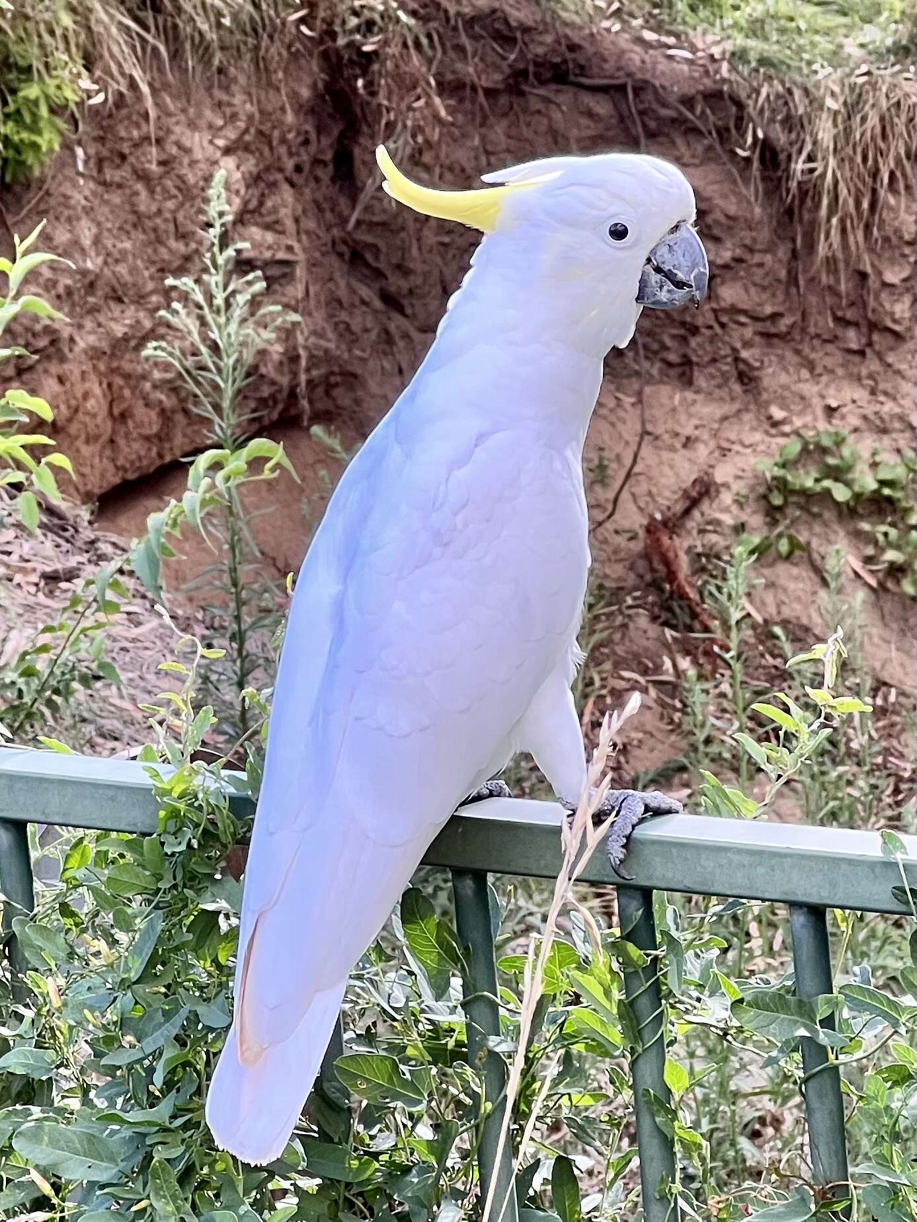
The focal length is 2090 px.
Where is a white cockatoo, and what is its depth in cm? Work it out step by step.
Pixel: (441, 603)
Endpoints: (236, 1152), (610, 155)
Apparent span = sqrt((610 - 236)^2 + (1152 - 155)^2) = 1065 px
Real span: about 47.7 cm
Distance from the camera = focal length * real span / apparent span = 2090 * 47.7 / 1065 = 93.6 cm
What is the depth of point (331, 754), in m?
0.898
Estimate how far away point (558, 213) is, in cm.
95.2
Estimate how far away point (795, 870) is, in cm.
82.2
